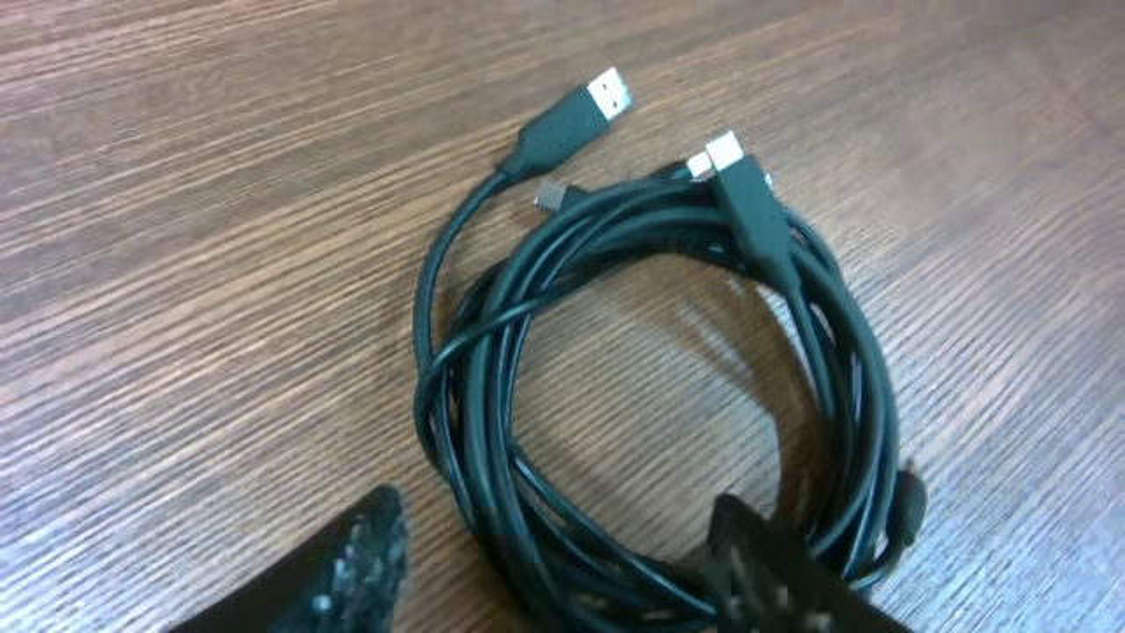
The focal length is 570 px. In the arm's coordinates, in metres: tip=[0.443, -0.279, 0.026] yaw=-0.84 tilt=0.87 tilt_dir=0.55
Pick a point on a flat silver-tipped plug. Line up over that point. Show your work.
Flat silver-tipped plug: pixel (605, 88)
Where the gripper would land: (535, 525)
Offset right in the image ≈ 0.019 m
Offset up in the image ≈ 0.123 m
Image right, in the arm's axes = (cos(yaw), sin(yaw)) = (cos(-0.84), sin(-0.84)) = (0.667, -0.745)
Image up, in the arm's axes = (-sin(yaw), cos(yaw)) = (0.745, 0.667)
Move = offset right · image right + offset up · image up = 0.019 · (0.667, -0.745) + 0.123 · (0.745, 0.667) = (0.104, 0.068) m
New position = tip + move = (0.443, -0.279) + (0.104, 0.068) = (0.547, -0.211) m
Length of the move = √(0.104² + 0.068²) = 0.124 m
Lined up already (within 0.02 m)? 0.124 ≥ 0.02, so no
